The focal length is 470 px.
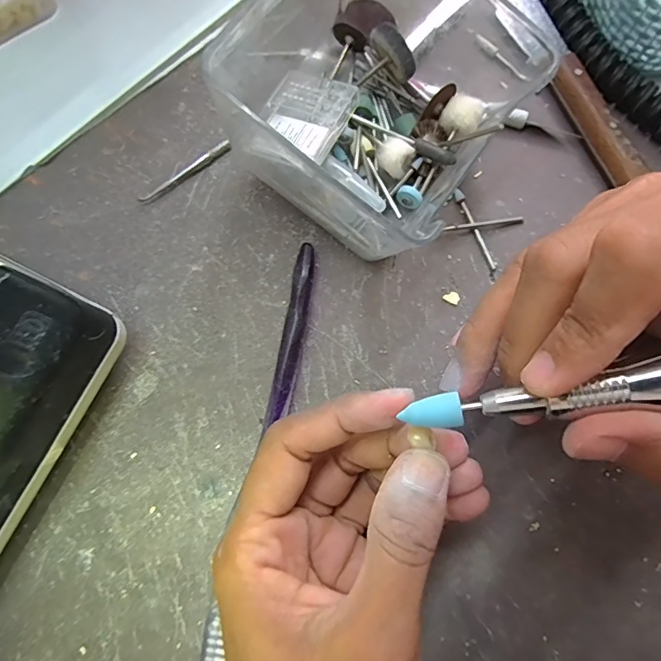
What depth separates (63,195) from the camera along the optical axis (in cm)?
22.8

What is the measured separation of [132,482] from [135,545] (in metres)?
0.025

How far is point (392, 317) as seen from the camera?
0.211 m

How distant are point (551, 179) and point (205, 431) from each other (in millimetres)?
200

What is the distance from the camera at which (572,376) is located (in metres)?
0.119

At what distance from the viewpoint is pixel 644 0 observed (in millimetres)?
198

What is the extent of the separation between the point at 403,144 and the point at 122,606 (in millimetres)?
223

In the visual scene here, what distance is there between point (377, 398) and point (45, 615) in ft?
0.539

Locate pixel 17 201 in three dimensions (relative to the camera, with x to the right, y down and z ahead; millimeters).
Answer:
(-153, -63, 228)

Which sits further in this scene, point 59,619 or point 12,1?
point 12,1

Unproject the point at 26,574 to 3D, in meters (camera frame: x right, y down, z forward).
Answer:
(-0.124, 0.100, 0.190)

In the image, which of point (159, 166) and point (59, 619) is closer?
point (59, 619)

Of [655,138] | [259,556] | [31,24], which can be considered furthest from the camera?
[31,24]

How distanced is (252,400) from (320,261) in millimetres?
71

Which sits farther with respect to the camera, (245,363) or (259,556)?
(245,363)

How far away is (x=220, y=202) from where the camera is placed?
22.5cm

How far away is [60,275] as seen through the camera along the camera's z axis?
218mm

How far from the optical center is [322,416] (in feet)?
0.489

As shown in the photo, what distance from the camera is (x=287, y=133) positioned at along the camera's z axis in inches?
7.67

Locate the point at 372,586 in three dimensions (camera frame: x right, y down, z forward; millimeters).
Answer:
(12, 71, 130)

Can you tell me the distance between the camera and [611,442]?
123mm

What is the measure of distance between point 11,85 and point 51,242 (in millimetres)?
98

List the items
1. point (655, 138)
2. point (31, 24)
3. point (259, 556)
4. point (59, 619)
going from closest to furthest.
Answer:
point (259, 556), point (59, 619), point (655, 138), point (31, 24)
